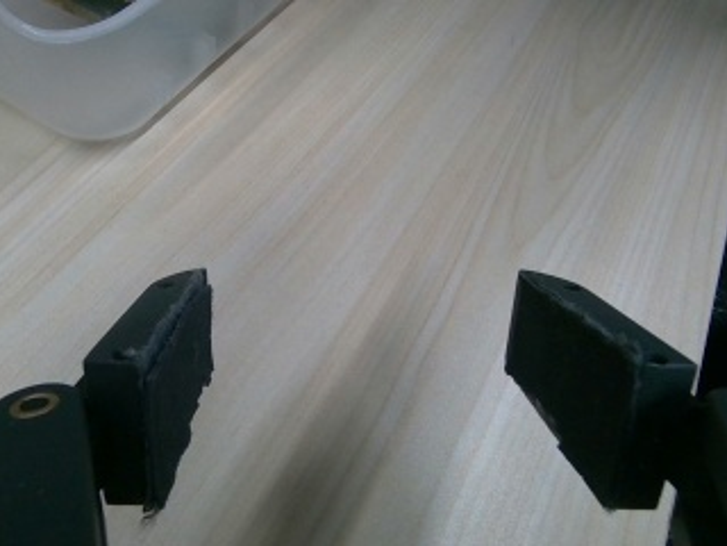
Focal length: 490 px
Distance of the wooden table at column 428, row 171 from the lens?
19.0 centimetres
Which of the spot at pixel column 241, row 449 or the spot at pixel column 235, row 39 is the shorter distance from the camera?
The spot at pixel column 241, row 449
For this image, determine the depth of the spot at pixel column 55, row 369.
13.1 centimetres
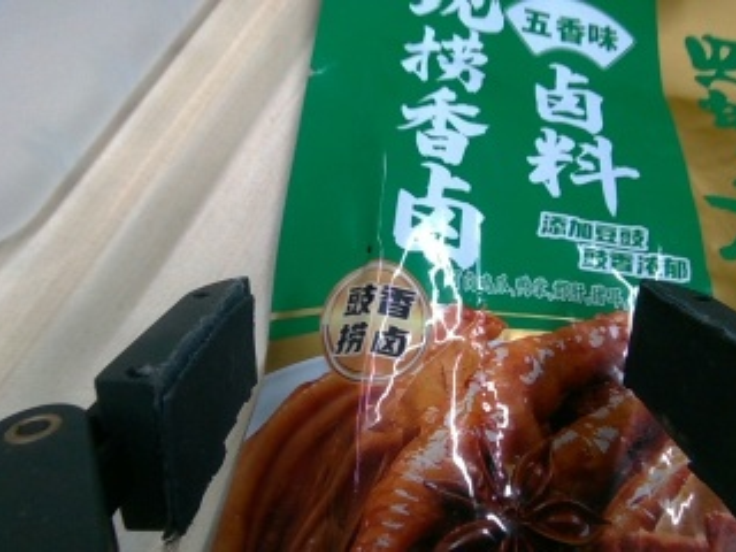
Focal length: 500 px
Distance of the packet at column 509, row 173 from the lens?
12.3 centimetres
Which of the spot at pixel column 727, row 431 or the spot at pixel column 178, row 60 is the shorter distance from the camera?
The spot at pixel column 727, row 431
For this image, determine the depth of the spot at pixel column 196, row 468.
7.3 centimetres
